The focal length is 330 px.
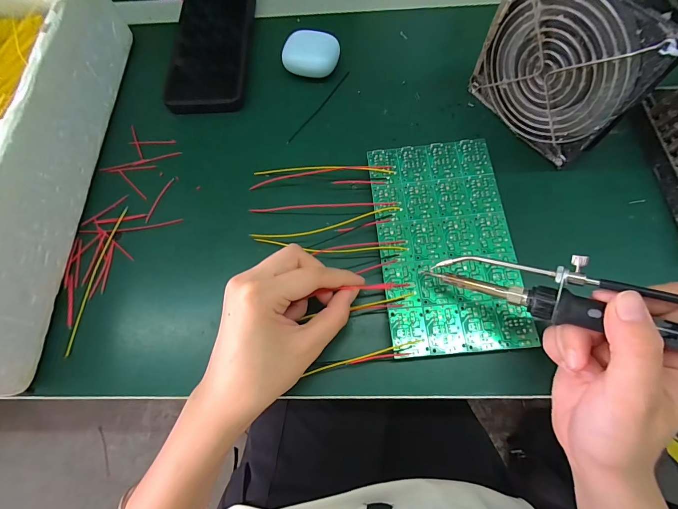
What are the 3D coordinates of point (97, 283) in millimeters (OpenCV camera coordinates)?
(-203, 25, 280)

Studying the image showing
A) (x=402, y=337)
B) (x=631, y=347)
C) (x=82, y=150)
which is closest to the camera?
(x=631, y=347)

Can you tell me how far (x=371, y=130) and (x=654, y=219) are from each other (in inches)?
9.81

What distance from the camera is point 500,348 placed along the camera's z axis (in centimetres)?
23.2

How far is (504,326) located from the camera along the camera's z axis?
23.7cm

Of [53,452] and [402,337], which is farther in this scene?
[53,452]

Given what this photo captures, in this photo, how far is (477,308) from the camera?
243 millimetres

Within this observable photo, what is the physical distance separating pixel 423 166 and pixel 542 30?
0.12 metres

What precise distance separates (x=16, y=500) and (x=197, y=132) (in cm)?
124.7

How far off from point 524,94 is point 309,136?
0.19m

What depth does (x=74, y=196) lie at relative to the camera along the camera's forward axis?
11.41 inches

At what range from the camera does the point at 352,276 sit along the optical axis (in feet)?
0.76

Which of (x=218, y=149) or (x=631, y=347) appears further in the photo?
(x=218, y=149)

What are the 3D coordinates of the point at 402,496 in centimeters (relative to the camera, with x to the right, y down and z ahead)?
(6.1, 23.5, 32.3)

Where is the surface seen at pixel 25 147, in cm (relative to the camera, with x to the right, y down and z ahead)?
(-23.1, -7.9, 24.5)

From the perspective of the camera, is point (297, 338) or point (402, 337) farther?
point (402, 337)

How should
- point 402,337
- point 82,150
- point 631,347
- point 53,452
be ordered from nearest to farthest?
point 631,347 → point 402,337 → point 82,150 → point 53,452

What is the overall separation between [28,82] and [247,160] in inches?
6.53

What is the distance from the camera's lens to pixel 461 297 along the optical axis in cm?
24.6

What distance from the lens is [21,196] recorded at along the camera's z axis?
0.24 meters

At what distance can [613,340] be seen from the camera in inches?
6.80

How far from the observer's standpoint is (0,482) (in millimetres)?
922

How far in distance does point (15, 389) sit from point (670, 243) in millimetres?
514
